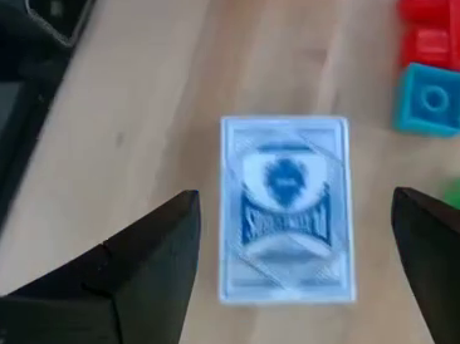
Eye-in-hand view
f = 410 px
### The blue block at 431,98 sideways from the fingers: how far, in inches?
Should be 3.0 in to the right.

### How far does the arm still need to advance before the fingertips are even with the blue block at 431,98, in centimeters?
11.4 cm in the pointing direction.

